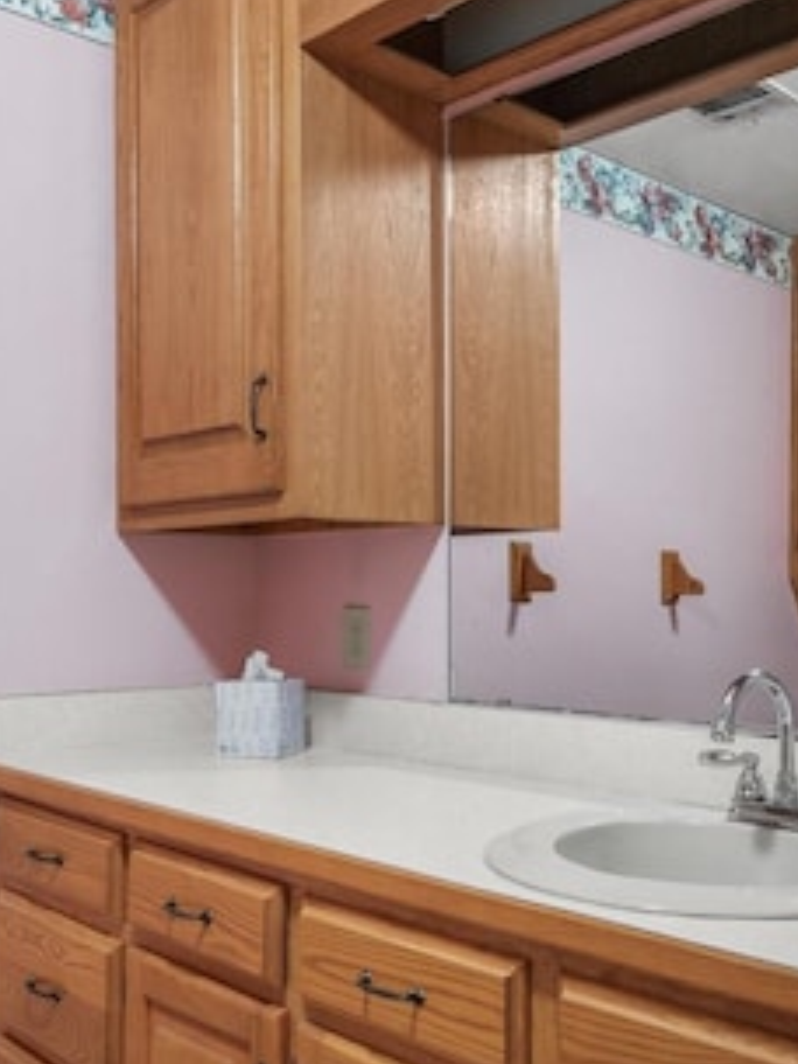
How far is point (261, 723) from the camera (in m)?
2.059
